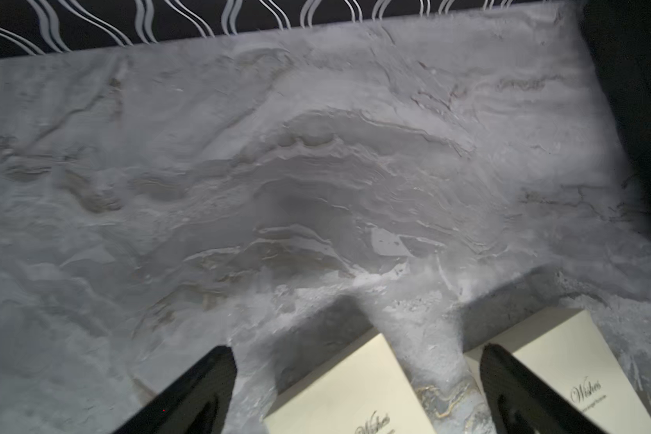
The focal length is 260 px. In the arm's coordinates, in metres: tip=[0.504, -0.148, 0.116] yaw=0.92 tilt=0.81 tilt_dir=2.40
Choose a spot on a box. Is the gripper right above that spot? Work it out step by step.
Box: pixel (350, 413)
Going straight down, the gripper lands at: (348, 336)
Offset right in the image ~ 0.000 m
Offset up in the image ~ -0.036 m
Image right, in the arm's axes = (cos(yaw), sin(yaw)) = (cos(0.92), sin(0.92)) = (0.606, 0.796)
Image up, in the arm's axes = (-sin(yaw), cos(yaw)) = (-0.796, 0.606)
Move = offset right * image right + offset up * image up = 0.000 * (0.606, 0.796) + (-0.036) * (-0.796, 0.606) = (0.029, -0.022) m
Goal = tip + move = (0.504, -0.148) + (0.029, -0.022) = (0.533, -0.170) m
Length of the move = sqrt(0.029**2 + (-0.022)**2) = 0.036 m
Lined up (within 0.02 m)? 0.036 >= 0.02, so no
